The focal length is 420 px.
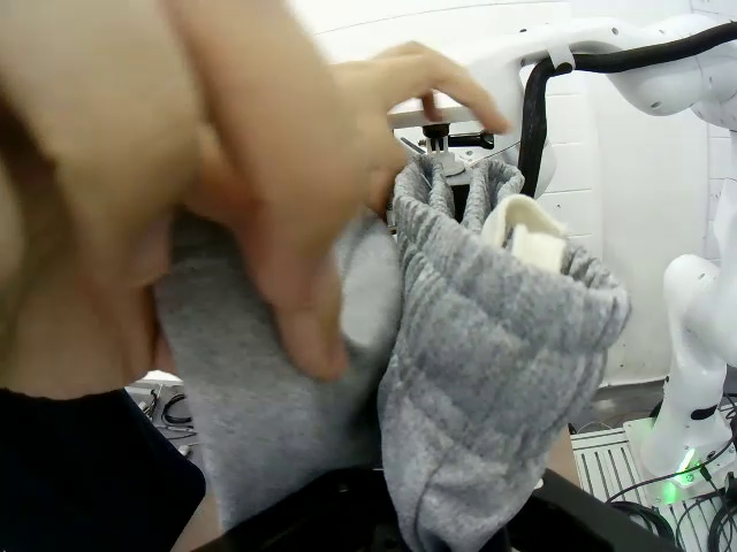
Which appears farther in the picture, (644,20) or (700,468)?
(644,20)

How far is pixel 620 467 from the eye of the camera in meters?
0.653

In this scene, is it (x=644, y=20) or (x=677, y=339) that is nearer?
(x=677, y=339)

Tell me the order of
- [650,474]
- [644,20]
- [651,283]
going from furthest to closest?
1. [651,283]
2. [644,20]
3. [650,474]

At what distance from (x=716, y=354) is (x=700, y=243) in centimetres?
140.6

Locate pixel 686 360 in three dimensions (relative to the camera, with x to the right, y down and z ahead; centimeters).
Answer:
(51.8, 12.7, 52.6)

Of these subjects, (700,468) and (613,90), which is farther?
(613,90)

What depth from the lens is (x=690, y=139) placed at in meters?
1.291

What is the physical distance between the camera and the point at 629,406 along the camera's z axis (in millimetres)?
1662

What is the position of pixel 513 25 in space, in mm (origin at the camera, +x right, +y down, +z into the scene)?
(569, -1000, 1343)

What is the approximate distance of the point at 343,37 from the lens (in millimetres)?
1472

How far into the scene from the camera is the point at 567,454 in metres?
0.563

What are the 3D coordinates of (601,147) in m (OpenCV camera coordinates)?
(0.934, -0.535, 1.421)

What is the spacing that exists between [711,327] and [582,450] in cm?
39.0

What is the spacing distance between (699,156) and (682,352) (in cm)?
134.4

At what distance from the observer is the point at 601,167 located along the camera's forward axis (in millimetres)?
1451

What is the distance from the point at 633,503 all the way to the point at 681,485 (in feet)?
0.329

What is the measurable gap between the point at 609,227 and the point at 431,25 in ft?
3.581

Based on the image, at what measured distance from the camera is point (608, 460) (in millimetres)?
679

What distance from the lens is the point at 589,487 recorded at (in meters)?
0.635

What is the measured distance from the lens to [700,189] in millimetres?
1353

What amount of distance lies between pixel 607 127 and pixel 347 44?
1.090m

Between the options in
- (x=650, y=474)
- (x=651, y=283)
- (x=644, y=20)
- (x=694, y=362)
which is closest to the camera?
(x=694, y=362)
